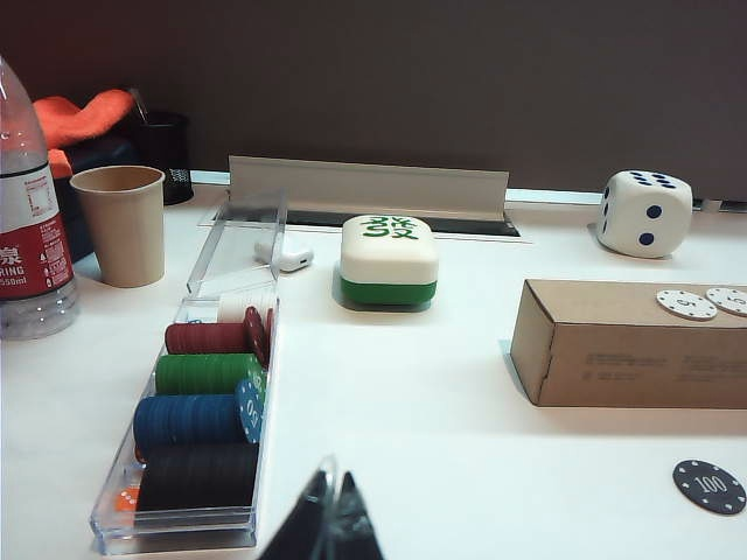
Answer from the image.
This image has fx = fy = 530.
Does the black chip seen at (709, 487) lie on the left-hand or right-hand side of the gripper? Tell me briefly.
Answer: Hmm, right.
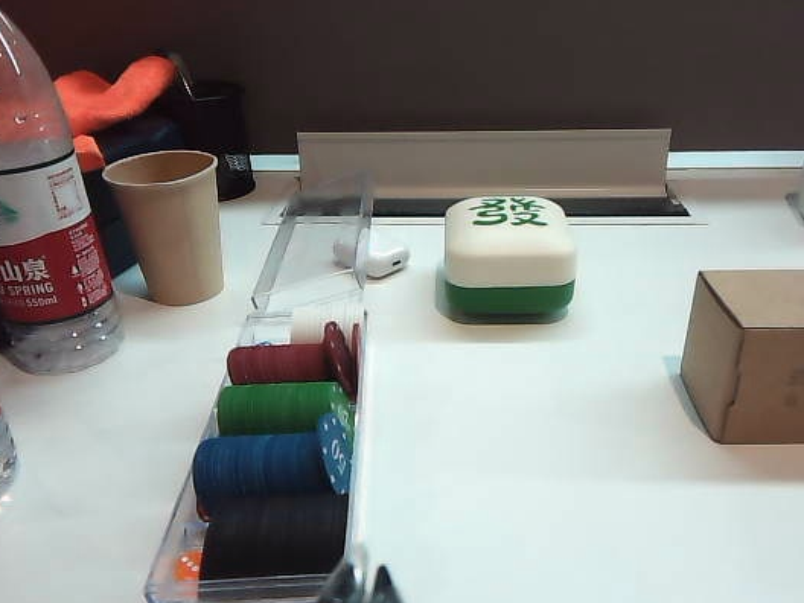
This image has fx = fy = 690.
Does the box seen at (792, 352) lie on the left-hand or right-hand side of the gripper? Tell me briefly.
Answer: Hmm, right.
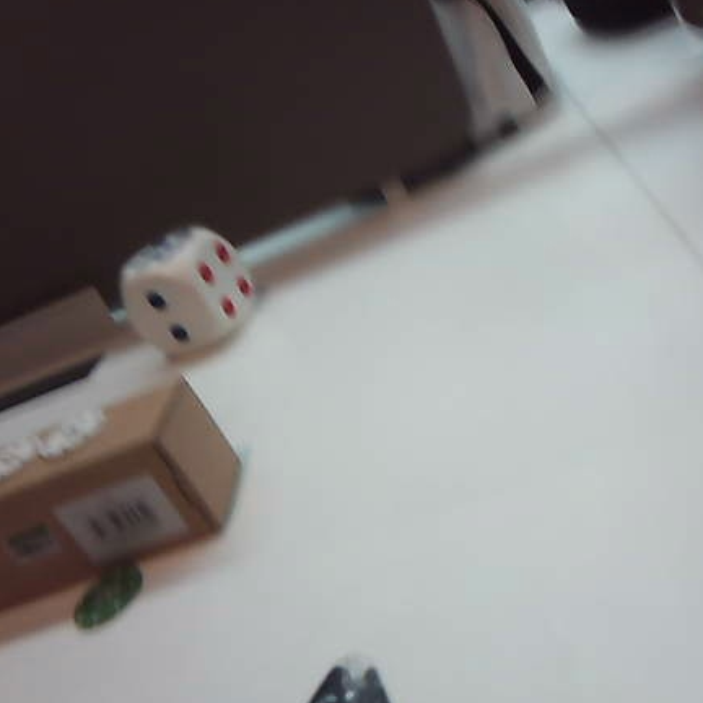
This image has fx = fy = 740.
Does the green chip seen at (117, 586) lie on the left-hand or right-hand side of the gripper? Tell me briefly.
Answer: Hmm, left.
